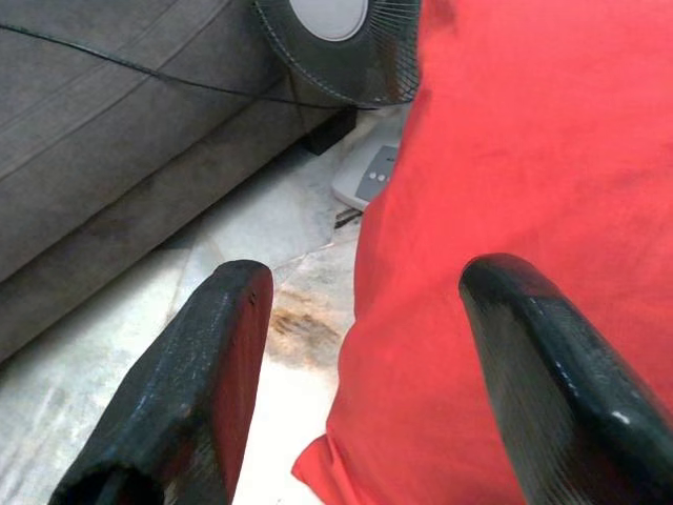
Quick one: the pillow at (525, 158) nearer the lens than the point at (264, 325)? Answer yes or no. No
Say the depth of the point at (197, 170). Approx. 71.2 centimeters
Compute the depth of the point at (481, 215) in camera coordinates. Approx. 28.9 centimeters
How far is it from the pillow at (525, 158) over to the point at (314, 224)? Approx. 57.6 centimeters
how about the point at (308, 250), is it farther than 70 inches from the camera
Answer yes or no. No
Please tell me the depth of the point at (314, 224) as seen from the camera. Approx. 81.7 centimeters
